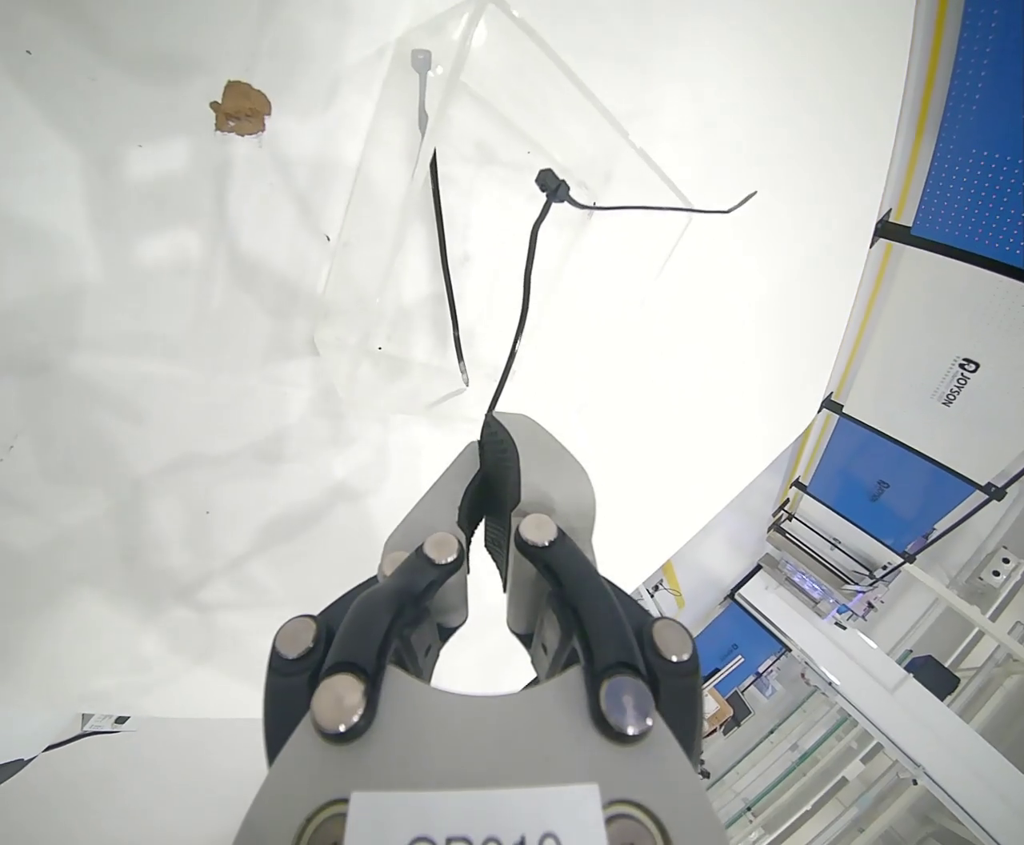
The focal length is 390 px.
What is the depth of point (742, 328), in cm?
28.9
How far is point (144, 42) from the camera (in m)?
0.077
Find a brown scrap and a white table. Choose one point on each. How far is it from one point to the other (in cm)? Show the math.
Brown scrap: pixel (242, 108), depth ≈ 9.3 cm
White table: pixel (145, 335), depth ≈ 11.0 cm
Difference across the image ≈ 6.6 cm
Depth difference = 11.0 - 9.3 = 1.7 cm
Distance = sqrt(difference across the image^2 + depth difference^2) = sqrt(6.6^2 + 1.7^2) = 6.8 cm
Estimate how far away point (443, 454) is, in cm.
19.9
